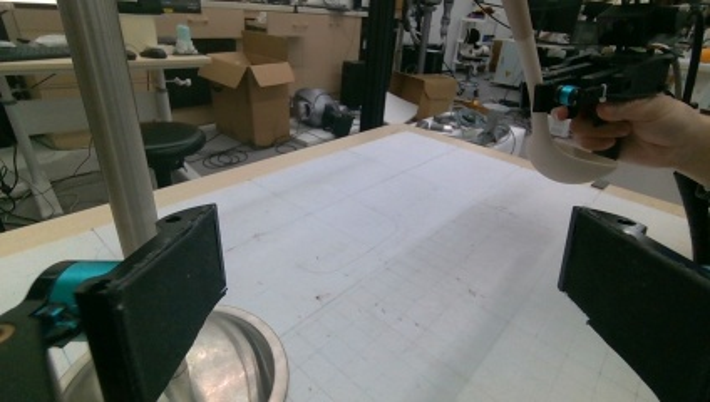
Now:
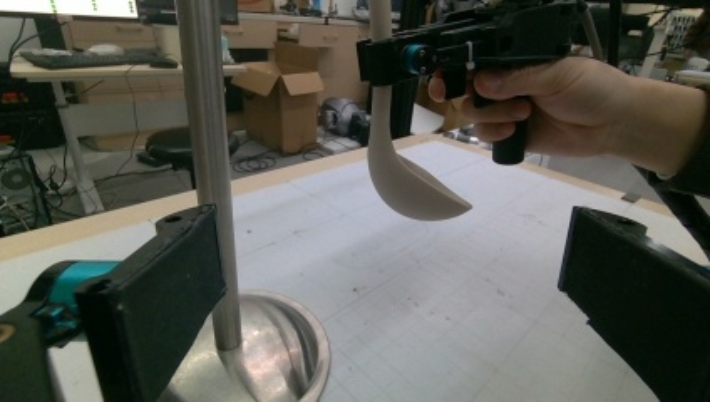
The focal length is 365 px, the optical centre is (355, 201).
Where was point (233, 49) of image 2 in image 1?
[198, 39]
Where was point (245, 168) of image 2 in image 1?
[216, 163]
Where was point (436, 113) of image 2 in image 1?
[408, 101]
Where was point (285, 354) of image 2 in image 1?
[236, 379]
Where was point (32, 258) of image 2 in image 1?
out of view
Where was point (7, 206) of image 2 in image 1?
out of view
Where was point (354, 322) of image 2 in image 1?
[316, 335]
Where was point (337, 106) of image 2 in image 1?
[310, 97]
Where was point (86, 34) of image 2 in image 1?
[31, 23]
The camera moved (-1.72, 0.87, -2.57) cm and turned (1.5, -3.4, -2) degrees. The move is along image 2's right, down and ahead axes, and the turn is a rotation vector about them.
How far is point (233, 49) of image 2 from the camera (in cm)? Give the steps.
In image 1: (198, 39)
Lens distortion: small
Corrected for the turn = (198, 39) rotated by (-1.5, 3.4, 2) degrees = (230, 49)
Shift in x = 230 - 233 = -3 px, too small to triangulate
Estimated depth ≈ 254.2 cm
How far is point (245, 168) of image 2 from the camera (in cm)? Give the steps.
In image 1: (216, 163)
Lens distortion: small
Corrected for the turn = (216, 163) rotated by (-1.5, 3.4, 2) degrees = (242, 169)
Shift in x = 242 - 245 = -3 px, too small to triangulate
Estimated depth ≈ 216.5 cm
